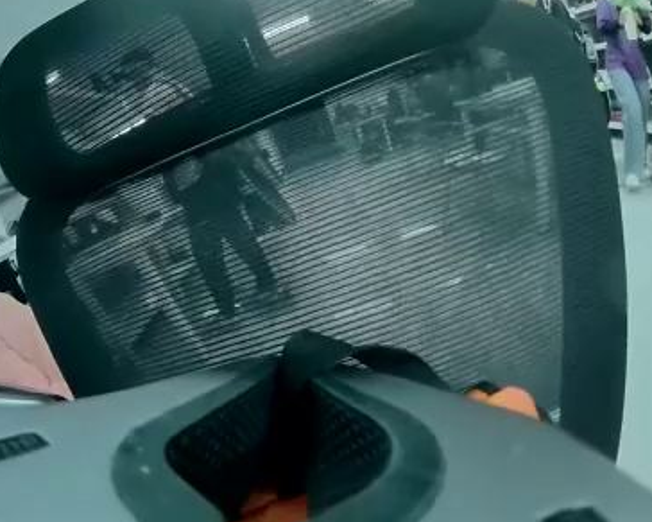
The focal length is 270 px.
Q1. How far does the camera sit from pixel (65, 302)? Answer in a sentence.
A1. Pixel (65, 302) is at a depth of 6.9 in.

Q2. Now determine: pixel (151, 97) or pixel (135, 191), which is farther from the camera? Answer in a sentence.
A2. Of the pair pixel (151, 97) and pixel (135, 191), the one farther out is pixel (135, 191).

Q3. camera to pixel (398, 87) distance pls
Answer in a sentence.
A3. The camera sees pixel (398, 87) at a depth of 6.8 in.

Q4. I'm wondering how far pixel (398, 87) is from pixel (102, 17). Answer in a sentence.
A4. A string stretched from pixel (102, 17) to pixel (398, 87) would measure 9.1 in.

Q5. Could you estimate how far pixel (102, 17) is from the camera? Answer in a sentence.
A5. Along the camera's viewing axis, pixel (102, 17) is 4.3 in out.

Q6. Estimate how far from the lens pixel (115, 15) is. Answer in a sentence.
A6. The camera is separated from pixel (115, 15) by 4.4 in.

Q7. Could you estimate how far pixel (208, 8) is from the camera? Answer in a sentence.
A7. The camera's distance to pixel (208, 8) comes out to 5.0 in.

